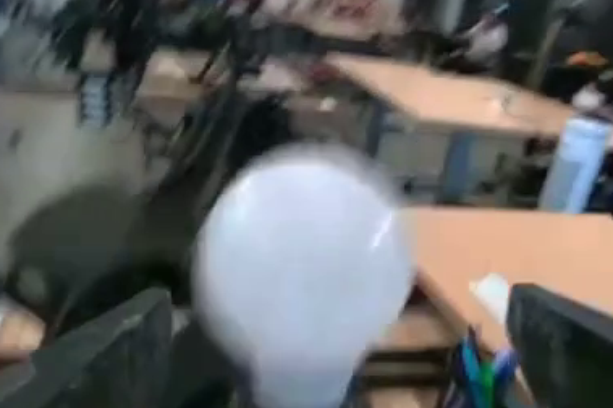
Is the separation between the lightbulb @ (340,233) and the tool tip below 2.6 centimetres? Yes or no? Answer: No.
